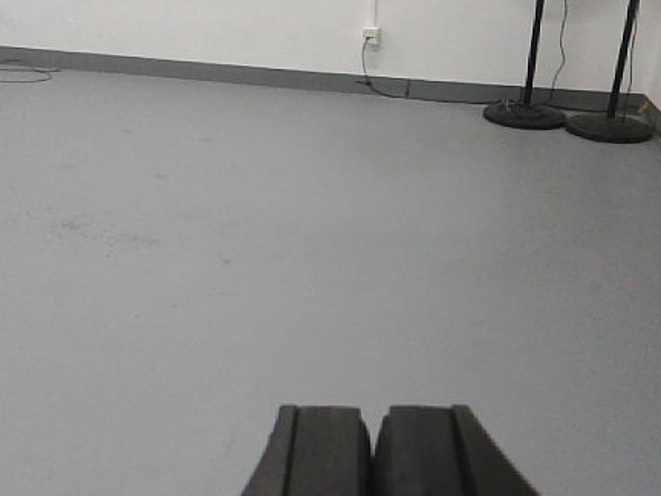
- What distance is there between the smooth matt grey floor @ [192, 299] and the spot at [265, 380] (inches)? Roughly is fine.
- 16in.
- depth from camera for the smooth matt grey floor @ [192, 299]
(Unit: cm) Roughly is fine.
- 199cm.
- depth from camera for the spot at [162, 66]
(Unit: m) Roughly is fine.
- 4.02m.
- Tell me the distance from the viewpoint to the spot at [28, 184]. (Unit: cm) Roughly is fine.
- 269cm.
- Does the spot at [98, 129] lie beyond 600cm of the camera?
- No.
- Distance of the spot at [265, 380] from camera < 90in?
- Yes.
